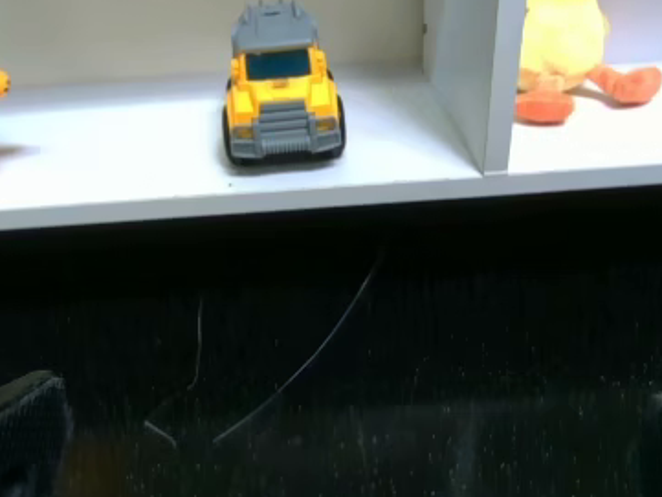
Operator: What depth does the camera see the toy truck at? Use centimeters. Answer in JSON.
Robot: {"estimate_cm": 30}
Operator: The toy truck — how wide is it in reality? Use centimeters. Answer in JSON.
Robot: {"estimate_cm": 6}
